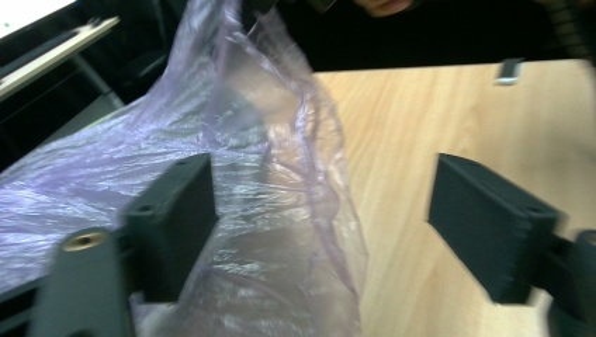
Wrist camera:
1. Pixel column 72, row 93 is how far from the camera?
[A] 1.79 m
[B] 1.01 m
A
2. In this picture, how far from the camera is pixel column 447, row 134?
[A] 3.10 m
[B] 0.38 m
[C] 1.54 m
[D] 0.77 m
B
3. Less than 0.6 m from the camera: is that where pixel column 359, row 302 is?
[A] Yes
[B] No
A
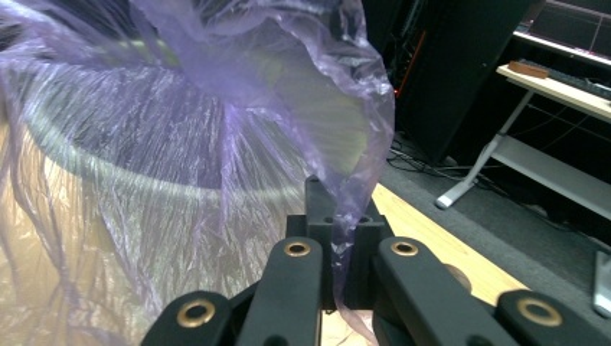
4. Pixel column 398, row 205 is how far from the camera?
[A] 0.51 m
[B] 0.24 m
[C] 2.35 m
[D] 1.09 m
A
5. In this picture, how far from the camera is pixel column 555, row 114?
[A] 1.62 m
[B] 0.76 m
A
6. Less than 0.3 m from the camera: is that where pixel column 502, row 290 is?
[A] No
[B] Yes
A
